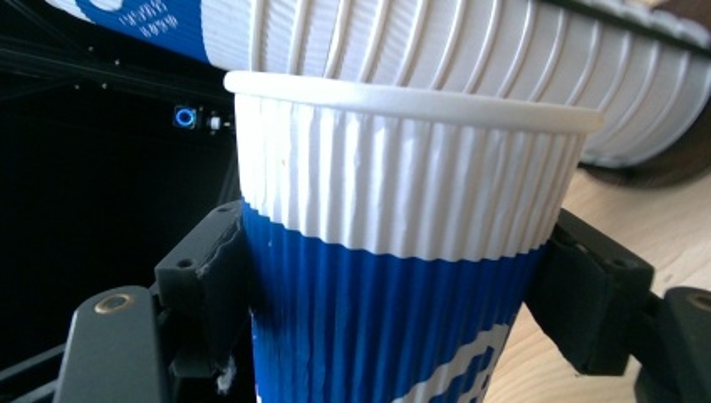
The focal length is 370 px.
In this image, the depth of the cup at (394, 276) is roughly 6 cm.
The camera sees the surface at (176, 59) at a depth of 128 cm.
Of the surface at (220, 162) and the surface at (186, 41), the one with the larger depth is the surface at (220, 162).
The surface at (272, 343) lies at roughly 7 cm from the camera.
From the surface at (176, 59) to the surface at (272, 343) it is 146 cm.
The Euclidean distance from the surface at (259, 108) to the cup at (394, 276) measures 4 cm.
